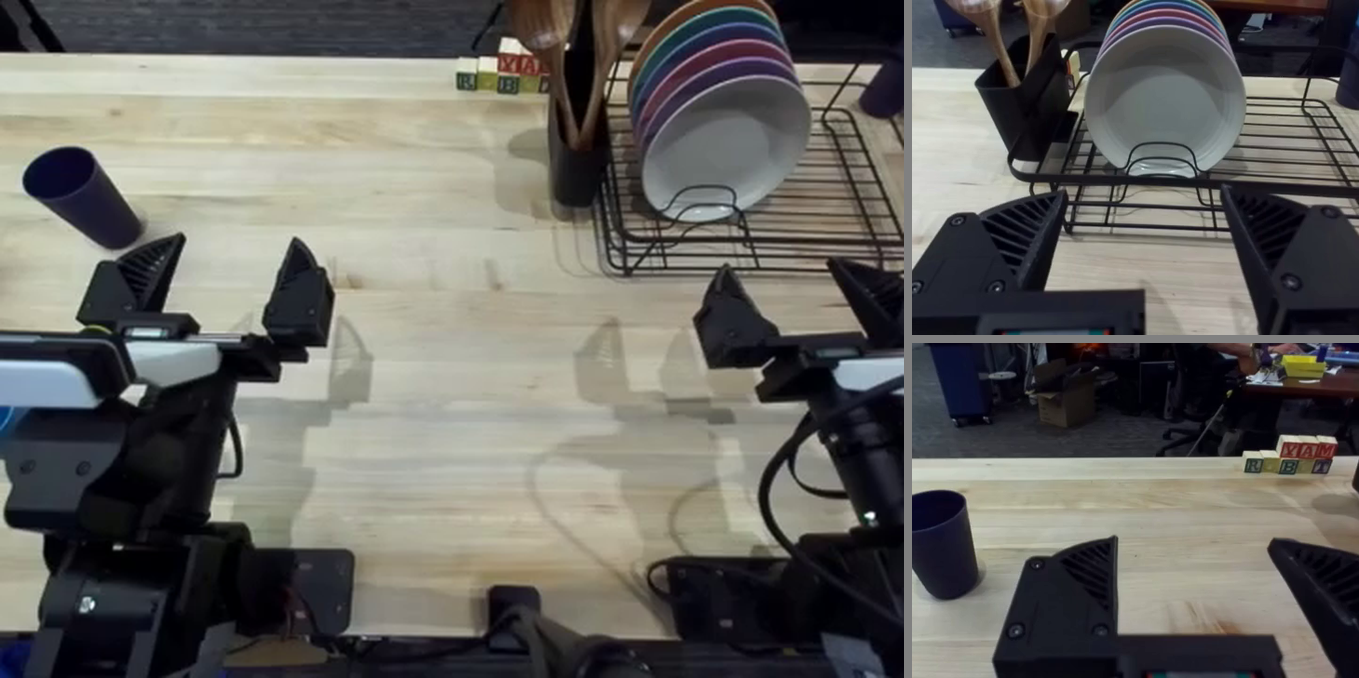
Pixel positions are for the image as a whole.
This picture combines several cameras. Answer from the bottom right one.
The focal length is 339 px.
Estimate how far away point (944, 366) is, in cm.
234.1
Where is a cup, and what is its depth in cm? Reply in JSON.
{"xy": [930, 544], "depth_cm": 31.6}
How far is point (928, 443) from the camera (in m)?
2.286
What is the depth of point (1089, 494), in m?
0.498
